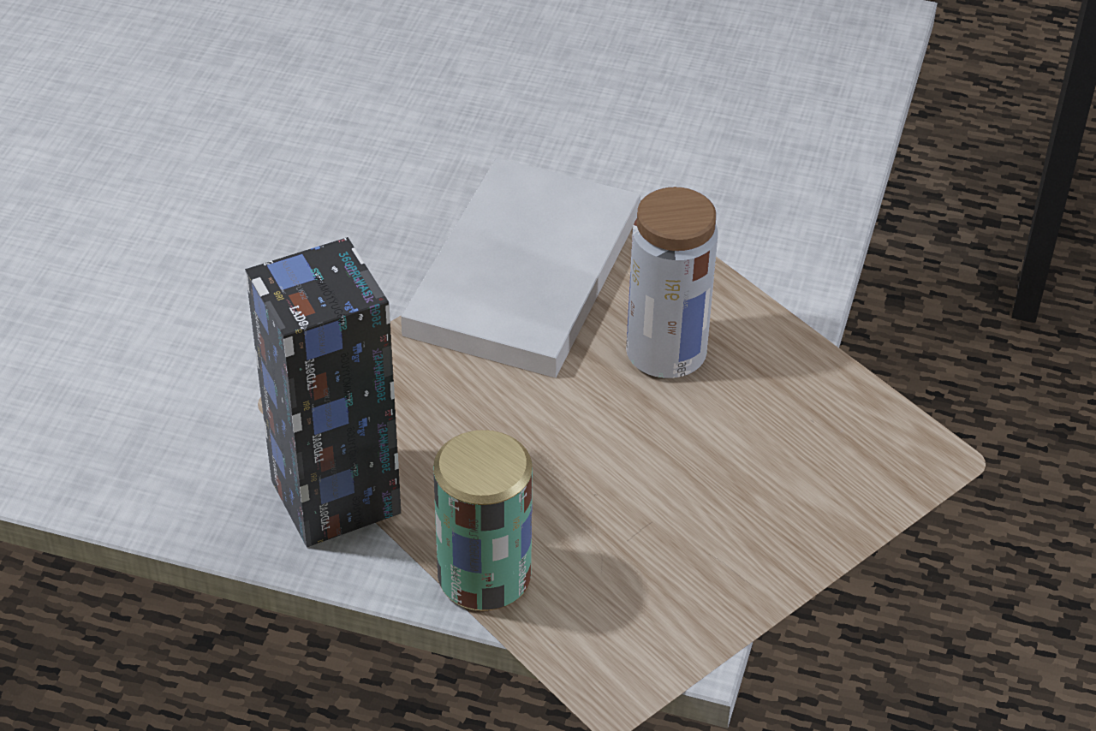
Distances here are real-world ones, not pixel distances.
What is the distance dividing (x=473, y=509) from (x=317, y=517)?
0.15 m

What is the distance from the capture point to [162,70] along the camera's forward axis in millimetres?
1874

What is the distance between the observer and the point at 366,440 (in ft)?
4.73

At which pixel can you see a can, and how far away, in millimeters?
[483,519], 1377 millimeters

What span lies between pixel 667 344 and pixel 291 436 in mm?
318

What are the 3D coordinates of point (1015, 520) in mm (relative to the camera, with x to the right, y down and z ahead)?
(613, 203, 2727)

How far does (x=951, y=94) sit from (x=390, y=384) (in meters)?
2.13

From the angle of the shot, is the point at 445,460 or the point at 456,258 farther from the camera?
the point at 456,258

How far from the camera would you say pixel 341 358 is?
137.5cm

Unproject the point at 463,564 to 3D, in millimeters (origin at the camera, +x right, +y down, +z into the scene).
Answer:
(-57, 135, 1416)

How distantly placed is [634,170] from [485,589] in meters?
0.49

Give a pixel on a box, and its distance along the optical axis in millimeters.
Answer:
(326, 389), 1388 millimeters

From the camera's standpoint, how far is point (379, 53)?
1896 mm

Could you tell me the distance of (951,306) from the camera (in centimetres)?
300.7

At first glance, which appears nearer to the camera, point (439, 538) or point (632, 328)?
point (439, 538)

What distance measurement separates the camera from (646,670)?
1.42 metres

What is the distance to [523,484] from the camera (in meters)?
1.38

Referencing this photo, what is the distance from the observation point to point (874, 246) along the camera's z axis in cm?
309.6

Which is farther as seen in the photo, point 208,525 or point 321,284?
point 208,525
